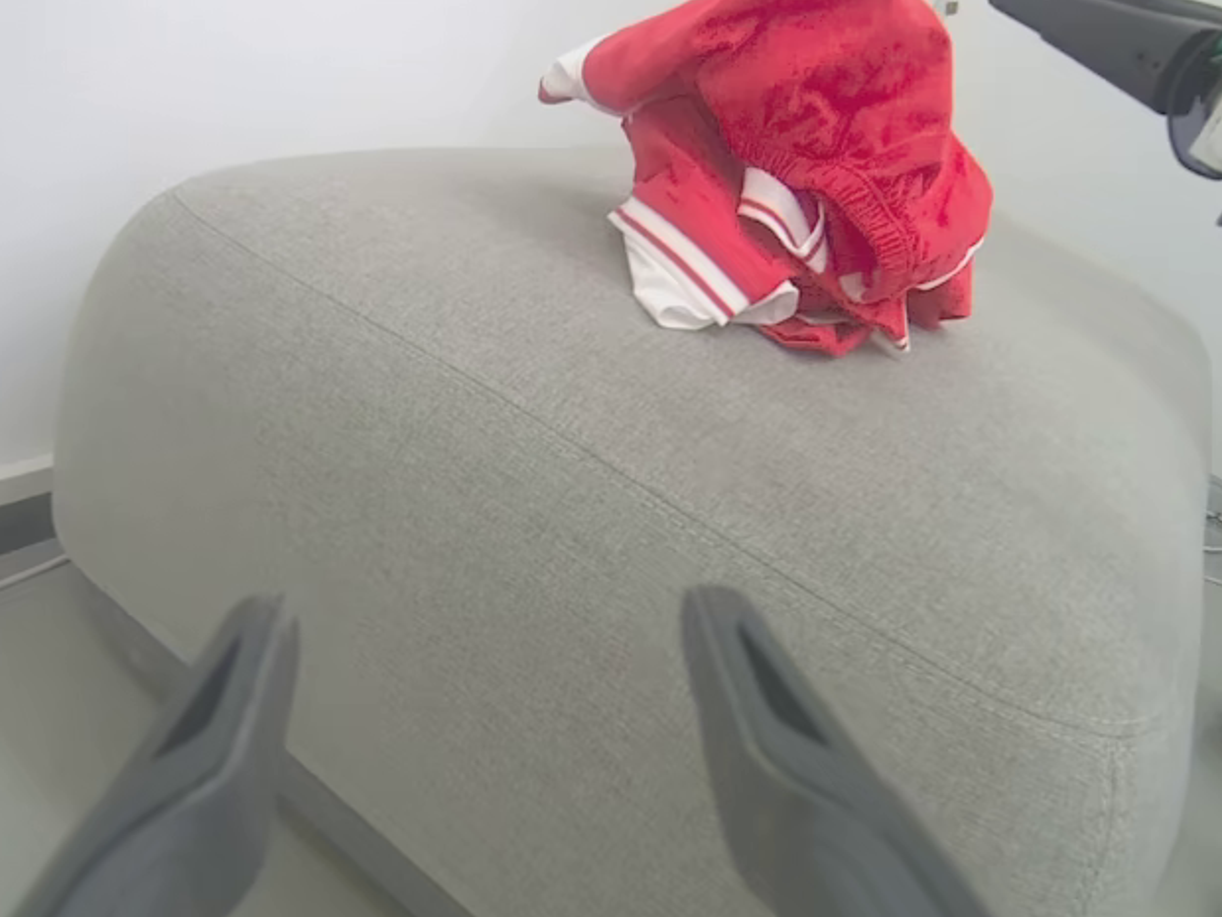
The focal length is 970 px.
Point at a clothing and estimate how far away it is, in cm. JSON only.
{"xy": [807, 133], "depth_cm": 43.0}
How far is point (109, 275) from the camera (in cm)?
49.8
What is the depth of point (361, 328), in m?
0.423
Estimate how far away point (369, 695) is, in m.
0.441
